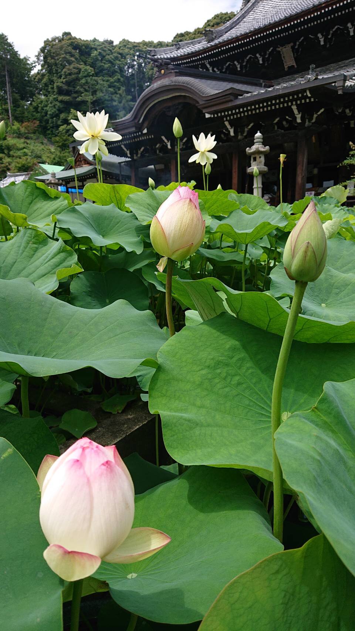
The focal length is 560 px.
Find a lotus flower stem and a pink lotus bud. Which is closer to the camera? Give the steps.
Lotus flower stem: at (277, 404), depth ~ 72.8 cm
Pink lotus bud: at (90, 511), depth ~ 53.6 cm
Compare the depths: 53.6 < 72.8
Closer: pink lotus bud
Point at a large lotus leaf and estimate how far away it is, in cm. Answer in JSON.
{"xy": [194, 545], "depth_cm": 73.6}
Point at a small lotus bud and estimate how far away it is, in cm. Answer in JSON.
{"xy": [306, 248], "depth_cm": 67.6}
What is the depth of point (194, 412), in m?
0.88
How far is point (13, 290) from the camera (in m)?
1.10
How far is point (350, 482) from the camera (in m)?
0.70
